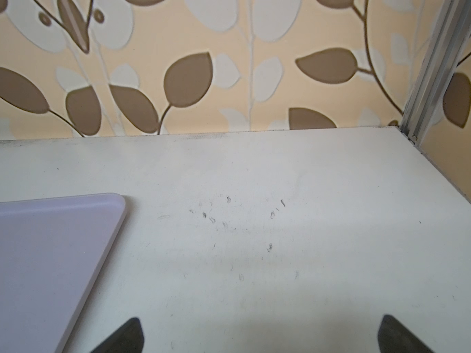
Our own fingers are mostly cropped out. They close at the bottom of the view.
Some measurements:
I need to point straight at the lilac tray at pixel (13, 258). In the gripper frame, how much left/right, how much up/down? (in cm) 25.8 centimetres to the left, 7.2 centimetres down
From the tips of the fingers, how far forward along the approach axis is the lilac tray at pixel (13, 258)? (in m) 0.128 metres
